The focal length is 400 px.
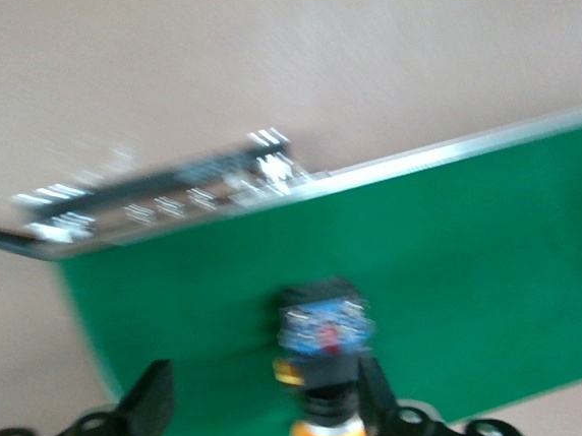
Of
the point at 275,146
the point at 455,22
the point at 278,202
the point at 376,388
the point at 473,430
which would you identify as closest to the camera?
the point at 473,430

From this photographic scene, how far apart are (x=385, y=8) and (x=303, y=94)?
0.227 ft

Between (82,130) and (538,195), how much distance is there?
0.813 feet

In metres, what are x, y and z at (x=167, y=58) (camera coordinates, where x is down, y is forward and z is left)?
(-0.090, 0.222, 0.069)

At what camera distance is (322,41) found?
23.2 centimetres

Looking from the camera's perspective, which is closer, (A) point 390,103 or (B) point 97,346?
(B) point 97,346

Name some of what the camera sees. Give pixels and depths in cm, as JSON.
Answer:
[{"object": "yellow-capped switch", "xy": [321, 384], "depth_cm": 18.3}]

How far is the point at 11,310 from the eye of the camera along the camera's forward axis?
0.783 feet

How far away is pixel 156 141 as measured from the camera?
0.757ft

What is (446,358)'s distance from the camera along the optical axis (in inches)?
8.20

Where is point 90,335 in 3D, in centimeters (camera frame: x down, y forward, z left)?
(5.6, 18.4, 9.5)

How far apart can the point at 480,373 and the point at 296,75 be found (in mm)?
198

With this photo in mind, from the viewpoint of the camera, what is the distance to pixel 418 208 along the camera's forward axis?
0.191 m

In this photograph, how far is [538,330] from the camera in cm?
21.3

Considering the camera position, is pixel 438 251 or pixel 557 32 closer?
pixel 438 251

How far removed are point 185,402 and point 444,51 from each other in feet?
0.821

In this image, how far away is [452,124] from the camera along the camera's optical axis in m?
0.254

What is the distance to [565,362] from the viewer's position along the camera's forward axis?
0.719 ft
